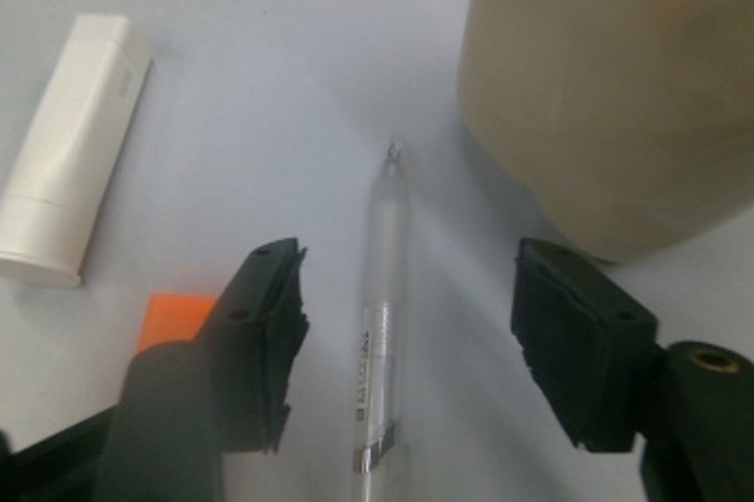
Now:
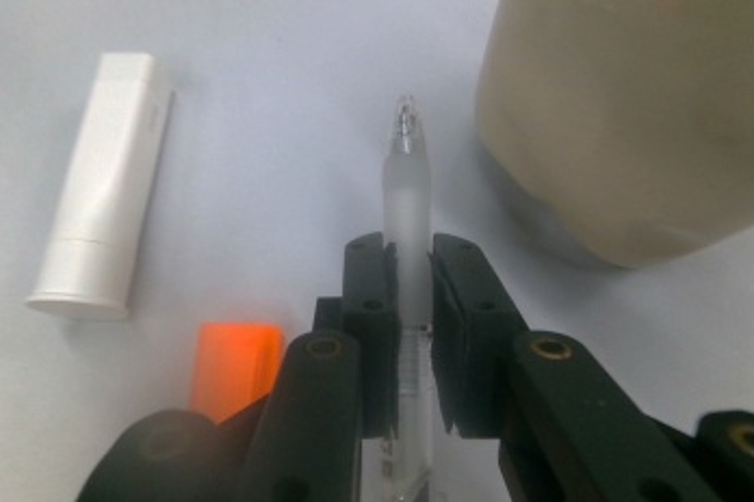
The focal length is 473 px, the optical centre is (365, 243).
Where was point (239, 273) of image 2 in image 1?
[200, 247]
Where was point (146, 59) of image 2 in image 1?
[122, 22]
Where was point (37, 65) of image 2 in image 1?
[19, 28]
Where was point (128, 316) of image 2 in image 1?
[83, 285]
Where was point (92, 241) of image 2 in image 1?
[43, 200]
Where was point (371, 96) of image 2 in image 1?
[354, 73]
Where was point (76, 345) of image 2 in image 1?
[27, 310]
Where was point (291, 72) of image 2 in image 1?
[274, 46]
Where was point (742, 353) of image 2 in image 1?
hidden
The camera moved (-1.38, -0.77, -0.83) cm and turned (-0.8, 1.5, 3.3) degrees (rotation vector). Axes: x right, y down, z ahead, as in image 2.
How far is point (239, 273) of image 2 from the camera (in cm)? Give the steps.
Same point in image 1: (200, 247)
Lens distortion: small
Without the rotation = (200, 247) rotated by (0.8, -1.5, -3.3) degrees = (186, 250)
Parallax in x = 186 - 239 = -53 px
Pixels from centre = 186 - 365 = -179 px
Depth = (focal length · move right - pixels from centre · move ahead) / parallax = (473 · (-1.38) - (-179) · (-0.83)) / (-53) = (-652.74 - 148.57) / (-53) = -801.31 / (-53) = 15.1 cm
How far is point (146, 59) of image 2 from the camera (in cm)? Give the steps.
Same point in image 1: (122, 22)
Lens distortion: small
Without the rotation = (122, 22) rotated by (0.8, -1.5, -3.3) degrees = (92, 26)
Parallax in x = 92 - 146 = -54 px
Pixels from centre = 92 - 365 = -273 px
Depth = (focal length · move right - pixels from centre · move ahead) / parallax = (473 · (-1.38) - (-273) · (-0.83)) / (-54) = (-652.74 - 226.59) / (-54) = -879.33 / (-54) = 16.3 cm
